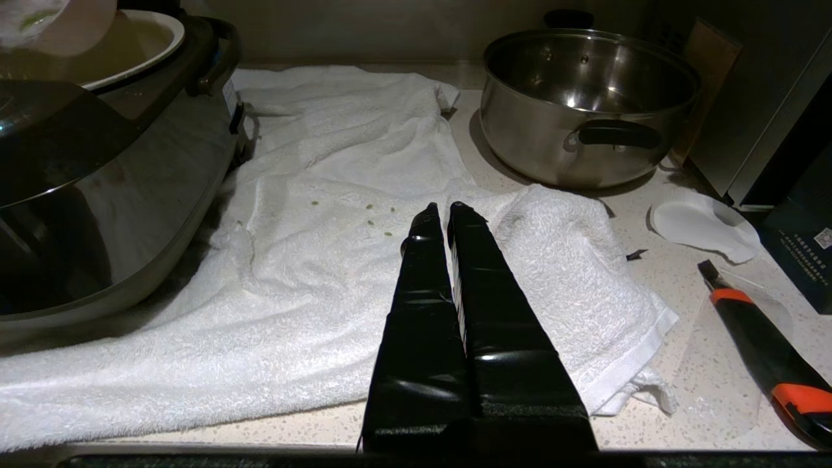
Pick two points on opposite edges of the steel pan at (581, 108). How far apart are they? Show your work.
Actual span: about 21.6 cm
Endpoints: (481, 100), (683, 117)
Span in pixels = sqrt((683 - 481)^2 + (117 - 100)^2) = 203 px
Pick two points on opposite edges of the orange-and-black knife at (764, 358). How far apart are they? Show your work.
Actual span: about 4.1 cm
Endpoints: (749, 372), (786, 338)
Span in pixels = sqrt((786 - 749)^2 + (372 - 338)^2) = 50 px
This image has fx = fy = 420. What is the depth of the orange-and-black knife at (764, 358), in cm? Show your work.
Depth = focal length * actual span / span in pixels = 420 * 4.1 / 50 = 34.4 cm
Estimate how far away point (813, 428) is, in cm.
28.5
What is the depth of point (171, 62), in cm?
35.3
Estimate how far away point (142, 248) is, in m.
0.31
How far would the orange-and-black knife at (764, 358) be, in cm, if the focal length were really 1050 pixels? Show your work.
Depth = focal length * actual span / span in pixels = 1050 * 4.1 / 50 = 86.1 cm
